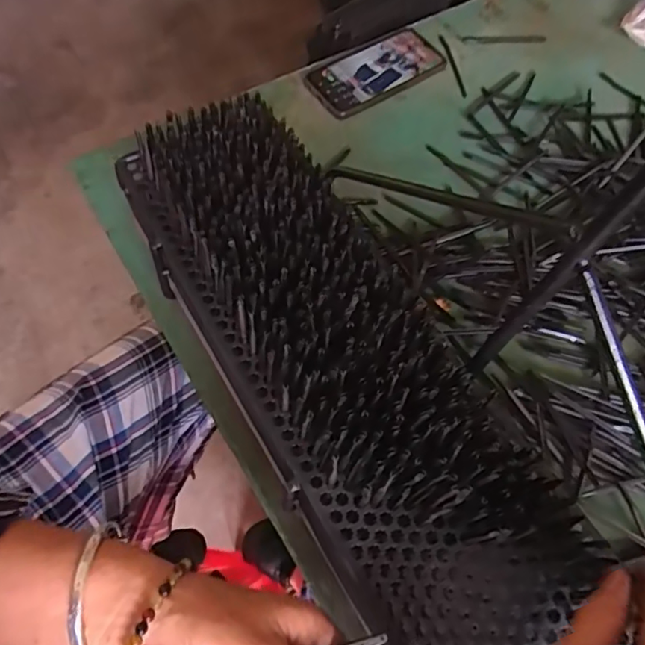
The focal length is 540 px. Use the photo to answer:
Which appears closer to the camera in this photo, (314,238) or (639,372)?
(314,238)

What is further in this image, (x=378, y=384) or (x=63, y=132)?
(x=63, y=132)

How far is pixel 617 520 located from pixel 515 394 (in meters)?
0.119

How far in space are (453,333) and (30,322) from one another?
3.303 ft

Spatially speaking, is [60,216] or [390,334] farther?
[60,216]

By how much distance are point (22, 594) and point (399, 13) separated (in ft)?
2.364

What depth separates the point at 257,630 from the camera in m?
0.251

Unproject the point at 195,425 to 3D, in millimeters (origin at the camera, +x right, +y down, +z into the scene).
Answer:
(-136, 110, 578)

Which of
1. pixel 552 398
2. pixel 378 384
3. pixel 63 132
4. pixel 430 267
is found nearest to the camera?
pixel 378 384

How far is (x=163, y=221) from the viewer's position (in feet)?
1.404

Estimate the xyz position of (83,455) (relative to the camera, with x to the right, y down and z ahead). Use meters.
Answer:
(-0.210, 0.117, 0.476)

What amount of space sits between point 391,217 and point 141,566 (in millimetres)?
397

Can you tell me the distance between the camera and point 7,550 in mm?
262

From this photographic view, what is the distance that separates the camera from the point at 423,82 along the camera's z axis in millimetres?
638

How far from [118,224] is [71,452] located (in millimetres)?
217

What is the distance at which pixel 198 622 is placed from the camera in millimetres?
246

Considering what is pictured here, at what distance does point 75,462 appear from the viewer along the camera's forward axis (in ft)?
1.541

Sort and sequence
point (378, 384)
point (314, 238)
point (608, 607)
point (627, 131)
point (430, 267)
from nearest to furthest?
point (608, 607) < point (378, 384) < point (314, 238) < point (430, 267) < point (627, 131)

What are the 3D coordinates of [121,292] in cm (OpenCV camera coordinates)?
(-44.6, -6.7, 120.1)

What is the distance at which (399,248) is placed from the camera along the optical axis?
0.520 meters

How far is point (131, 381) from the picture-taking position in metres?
0.532

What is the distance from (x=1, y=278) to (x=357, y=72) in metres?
0.973

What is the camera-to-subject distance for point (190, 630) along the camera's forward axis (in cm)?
24.5
